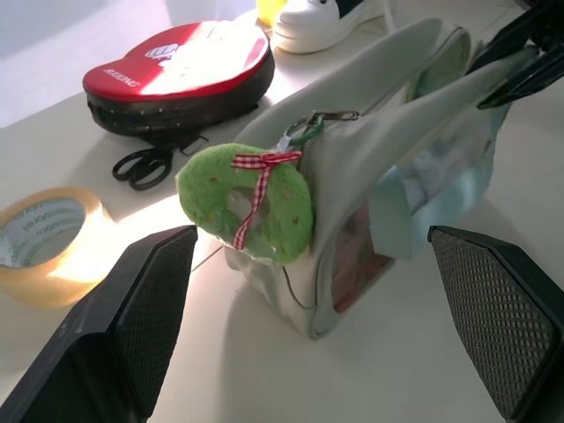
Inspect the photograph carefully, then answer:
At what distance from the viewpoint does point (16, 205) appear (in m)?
0.336

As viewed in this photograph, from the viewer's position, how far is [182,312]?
3.53 inches

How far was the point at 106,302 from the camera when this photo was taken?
62 millimetres

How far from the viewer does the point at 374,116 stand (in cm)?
17.8

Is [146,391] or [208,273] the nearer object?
[146,391]

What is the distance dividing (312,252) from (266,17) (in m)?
0.587

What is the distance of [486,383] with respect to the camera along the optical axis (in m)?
0.076

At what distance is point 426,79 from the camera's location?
268 millimetres

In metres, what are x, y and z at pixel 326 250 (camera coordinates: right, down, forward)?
(0.023, 0.020, 0.186)

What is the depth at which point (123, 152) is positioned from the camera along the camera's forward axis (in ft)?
1.480

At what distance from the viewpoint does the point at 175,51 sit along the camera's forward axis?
45.8 cm

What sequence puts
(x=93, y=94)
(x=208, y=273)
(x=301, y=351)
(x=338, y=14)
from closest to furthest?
(x=301, y=351) → (x=208, y=273) → (x=93, y=94) → (x=338, y=14)

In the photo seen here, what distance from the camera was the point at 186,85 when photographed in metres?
0.400

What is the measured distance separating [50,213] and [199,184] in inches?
9.82

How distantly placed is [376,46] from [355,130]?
0.116 meters

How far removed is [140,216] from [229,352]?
181mm

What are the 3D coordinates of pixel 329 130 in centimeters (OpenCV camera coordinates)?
(2.4, -4.3, 17.8)

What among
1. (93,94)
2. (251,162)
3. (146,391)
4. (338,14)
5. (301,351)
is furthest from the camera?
(338,14)

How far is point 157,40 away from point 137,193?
0.246 m

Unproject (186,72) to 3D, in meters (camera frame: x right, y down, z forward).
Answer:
(-0.116, -0.171, 0.418)

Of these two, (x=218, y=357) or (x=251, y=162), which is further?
(x=218, y=357)

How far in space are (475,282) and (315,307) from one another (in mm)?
155

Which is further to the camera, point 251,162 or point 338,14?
point 338,14
